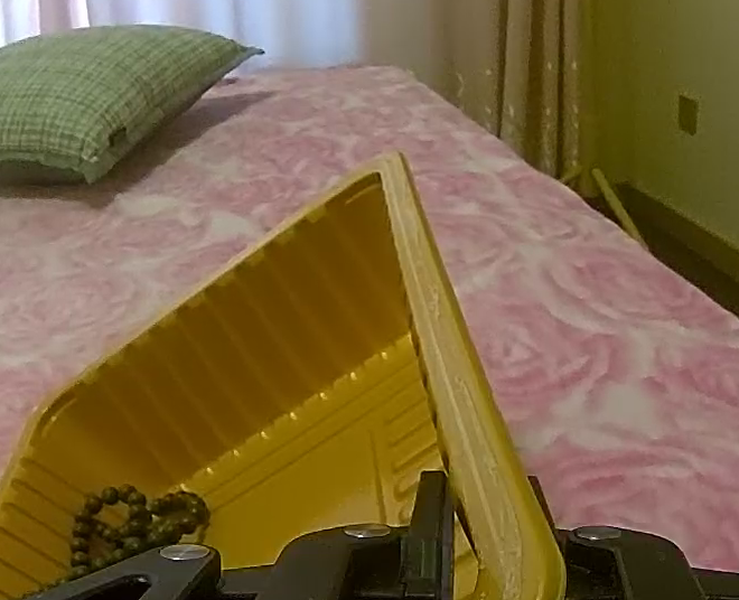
the spot at pixel (11, 518) vs the spot at pixel (258, 303) farther: the spot at pixel (258, 303)
the spot at pixel (511, 44) depth: 1937 mm
the spot at pixel (681, 100) depth (from camera): 1914 mm
